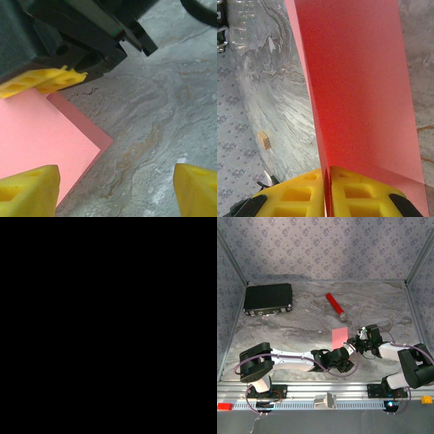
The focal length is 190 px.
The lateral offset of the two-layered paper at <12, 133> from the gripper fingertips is 2.8 inches to the left.
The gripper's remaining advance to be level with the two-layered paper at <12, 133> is 1.4 inches.
